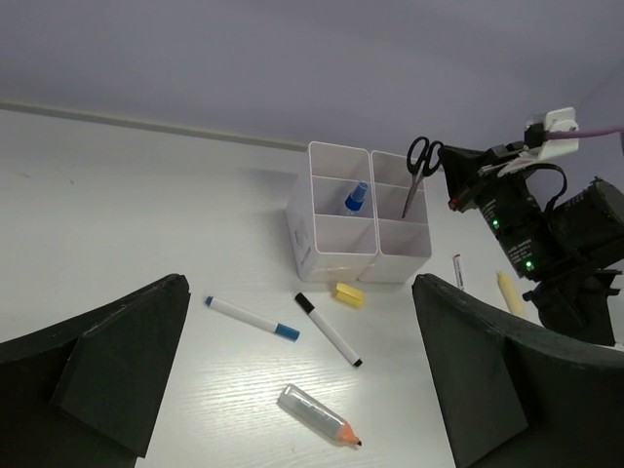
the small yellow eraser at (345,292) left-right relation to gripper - Right.
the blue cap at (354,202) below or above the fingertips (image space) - Above.
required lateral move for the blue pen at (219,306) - Left.
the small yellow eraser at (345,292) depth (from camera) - 0.53 meters.
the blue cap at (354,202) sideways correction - 0.06 meters to the right.
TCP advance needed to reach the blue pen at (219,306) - 0.15 meters.
